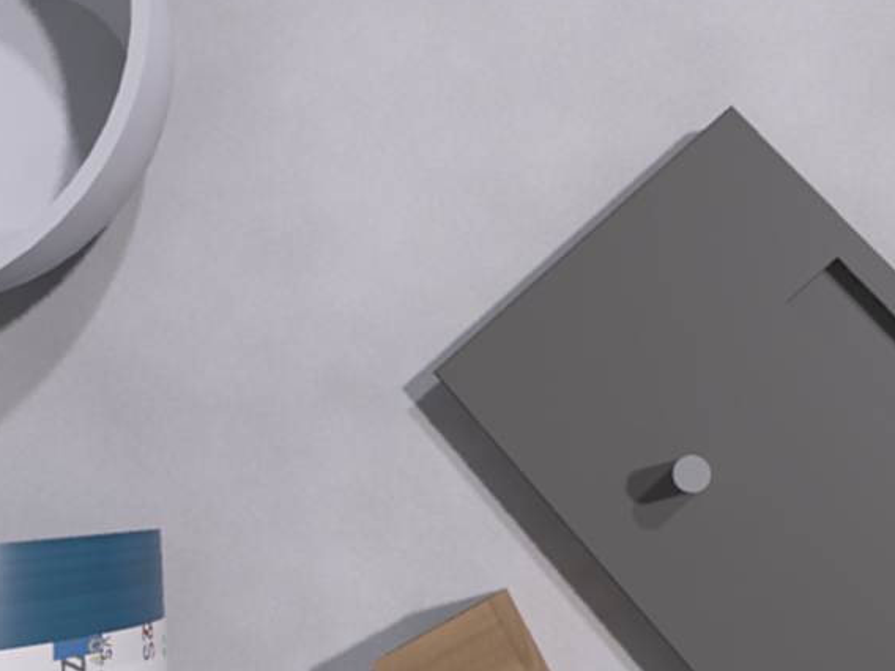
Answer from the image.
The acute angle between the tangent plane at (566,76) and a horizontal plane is 0 degrees.
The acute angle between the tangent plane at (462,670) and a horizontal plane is 0 degrees.
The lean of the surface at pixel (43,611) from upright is 40 degrees.
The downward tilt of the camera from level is 77 degrees.
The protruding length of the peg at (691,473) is 0.4 in.
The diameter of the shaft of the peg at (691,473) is 0.2 in.
